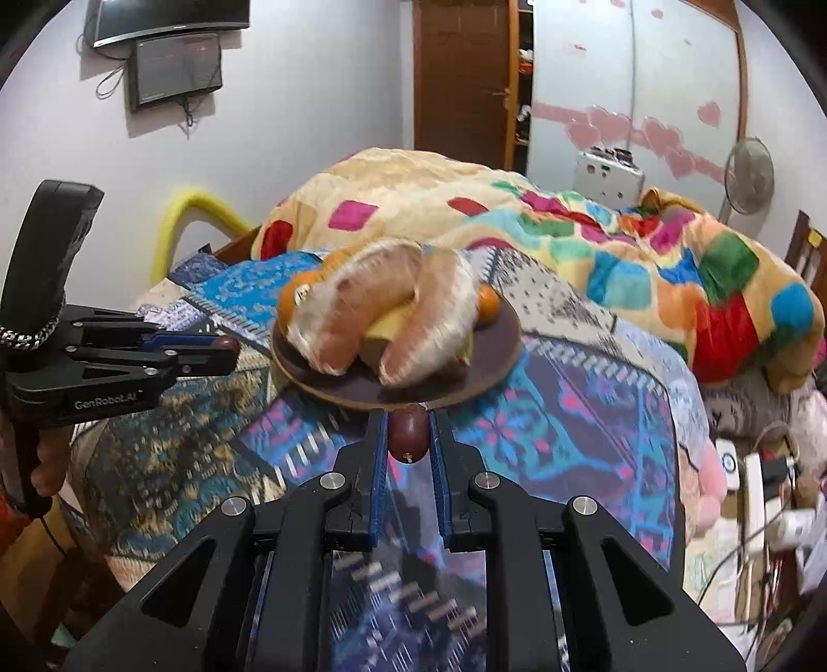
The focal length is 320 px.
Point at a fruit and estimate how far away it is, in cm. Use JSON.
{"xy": [489, 300], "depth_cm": 24.7}
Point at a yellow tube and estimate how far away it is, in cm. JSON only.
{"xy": [194, 197], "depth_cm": 96.5}
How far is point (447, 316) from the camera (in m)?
0.173
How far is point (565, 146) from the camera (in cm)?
144.6
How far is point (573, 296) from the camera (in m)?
0.379
